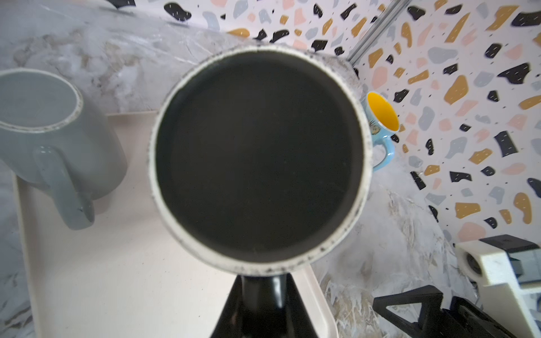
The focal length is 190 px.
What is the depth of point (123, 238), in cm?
20.4
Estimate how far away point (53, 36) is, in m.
0.250
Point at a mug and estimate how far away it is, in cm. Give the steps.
Pixel: (382, 128)
Endpoints: (376, 92), (389, 162)
Size in the image = sqrt((389 - 376)^2 + (162 - 92)^2) = 71 px
Actual size: about 13.0 cm
Distance = focal length * actual size / size in the image = 190 * 13.0 / 71 = 34.8 cm
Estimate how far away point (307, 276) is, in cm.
28.3
